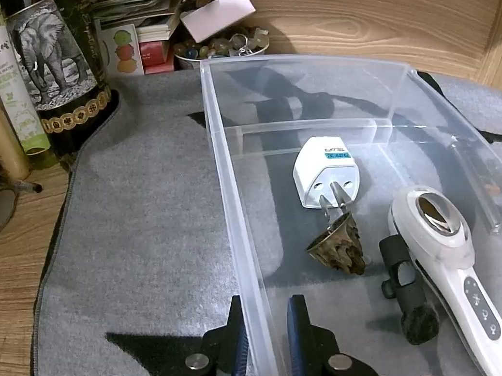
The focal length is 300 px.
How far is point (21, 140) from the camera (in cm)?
20.6
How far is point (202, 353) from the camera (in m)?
0.079
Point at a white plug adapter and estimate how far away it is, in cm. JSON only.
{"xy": [324, 161], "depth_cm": 16.5}
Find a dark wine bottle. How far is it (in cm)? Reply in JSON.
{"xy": [55, 17], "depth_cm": 12.0}
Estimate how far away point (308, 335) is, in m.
0.092
